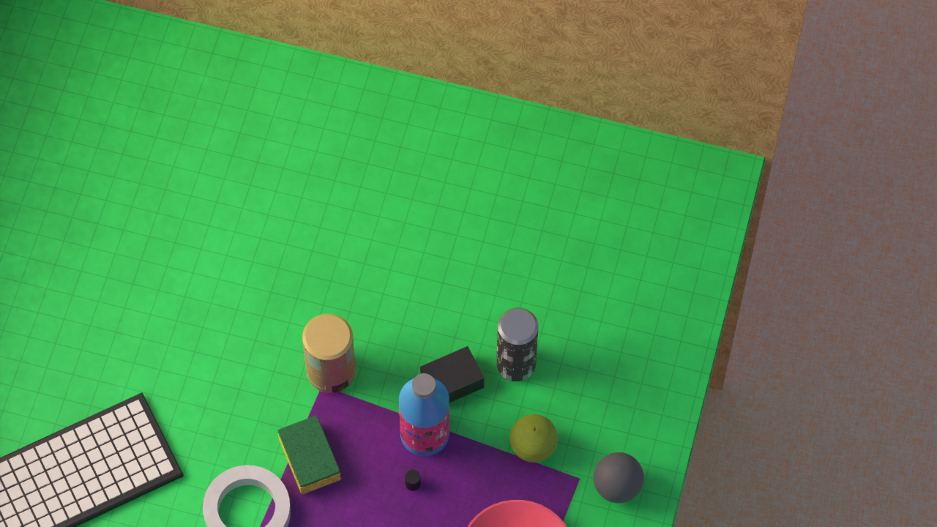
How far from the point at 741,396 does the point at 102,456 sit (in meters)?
1.347

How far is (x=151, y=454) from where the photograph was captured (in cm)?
386.0

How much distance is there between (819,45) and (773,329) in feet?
1.801

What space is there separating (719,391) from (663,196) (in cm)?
86.3

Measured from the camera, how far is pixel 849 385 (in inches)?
190.45

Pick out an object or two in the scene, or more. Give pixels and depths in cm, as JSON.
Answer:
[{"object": "ball", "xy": [618, 477], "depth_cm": 379.5}, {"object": "bottle", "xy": [424, 415], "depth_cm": 375.9}]

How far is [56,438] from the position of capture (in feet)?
12.681

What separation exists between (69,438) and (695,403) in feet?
2.729

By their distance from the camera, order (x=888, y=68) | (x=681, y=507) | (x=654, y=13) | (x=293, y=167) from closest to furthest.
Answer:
1. (x=654, y=13)
2. (x=293, y=167)
3. (x=681, y=507)
4. (x=888, y=68)

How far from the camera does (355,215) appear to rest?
4.023 meters

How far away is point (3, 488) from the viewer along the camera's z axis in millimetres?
3836

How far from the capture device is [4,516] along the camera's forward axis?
3.820 meters

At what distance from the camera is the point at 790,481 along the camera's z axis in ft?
15.636

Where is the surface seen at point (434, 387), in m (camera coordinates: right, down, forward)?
(-0.043, 0.158, 3.731)

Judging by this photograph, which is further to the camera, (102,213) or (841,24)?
(841,24)

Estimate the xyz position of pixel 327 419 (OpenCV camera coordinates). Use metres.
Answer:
(-0.188, 0.207, 3.896)

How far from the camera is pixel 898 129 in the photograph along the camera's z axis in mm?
5038

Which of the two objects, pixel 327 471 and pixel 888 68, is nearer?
pixel 327 471
